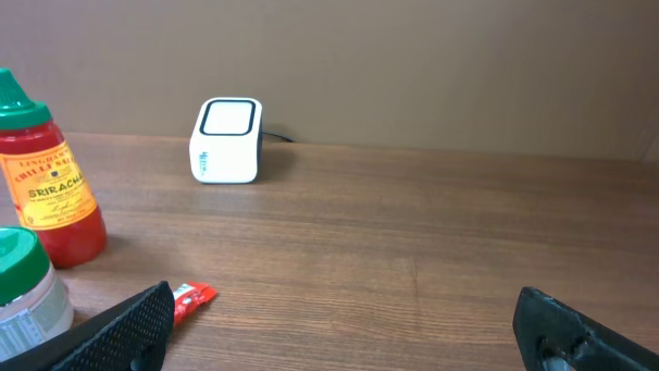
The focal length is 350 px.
Query: Relative to the photo, should the barcode at (20, 334) be pushed down or up so it arrives at the red sauce bottle at (57, 207)?
Result: Up
Query: Which is closer to the fingertips of the gripper in this image, the thin red packet at (194, 294) or the white scanner at (225, 138)?
Result: The thin red packet
Query: Can you confirm whether the barcode at (20, 334) is to the right of the gripper? (yes/no)
Result: No
Query: Which way along the image's horizontal axis does the white scanner at (225, 138) need to go to meet the red sauce bottle at (57, 207)? Reply with left or right.
Result: Left
Query: Judging by depth from the camera, is the red sauce bottle at (57, 207) farther or closer than the white scanner at (225, 138)?
Result: Closer
Query: Does sliding the barcode at (20, 334) across to the white scanner at (225, 138) bring it closer to the camera or take it farther from the camera?
Result: Farther
